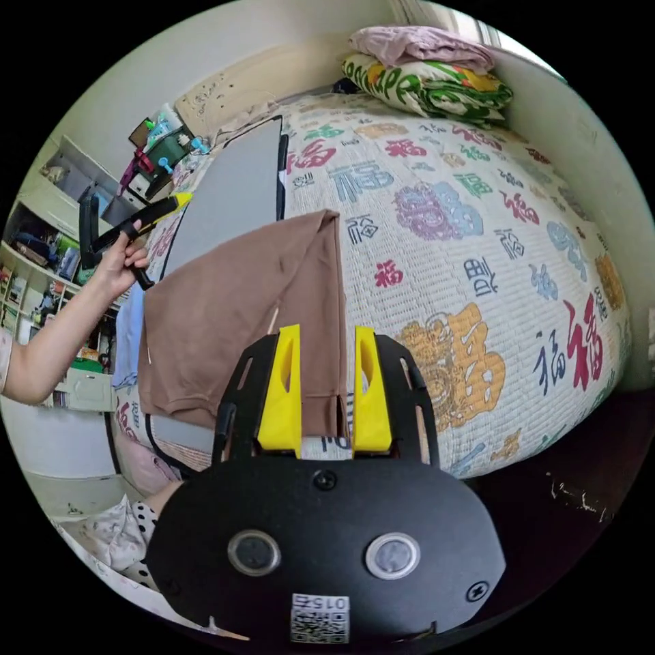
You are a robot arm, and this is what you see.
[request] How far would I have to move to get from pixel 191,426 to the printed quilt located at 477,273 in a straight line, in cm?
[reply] 84.1 cm.
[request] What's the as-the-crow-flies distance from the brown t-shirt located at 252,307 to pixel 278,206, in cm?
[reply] 35.0 cm.
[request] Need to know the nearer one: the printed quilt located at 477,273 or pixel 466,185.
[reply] The printed quilt located at 477,273.
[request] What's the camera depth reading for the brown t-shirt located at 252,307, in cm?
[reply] 44.2 cm.
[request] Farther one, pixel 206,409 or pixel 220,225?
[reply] Pixel 220,225.
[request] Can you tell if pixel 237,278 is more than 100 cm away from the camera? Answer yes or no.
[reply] No.
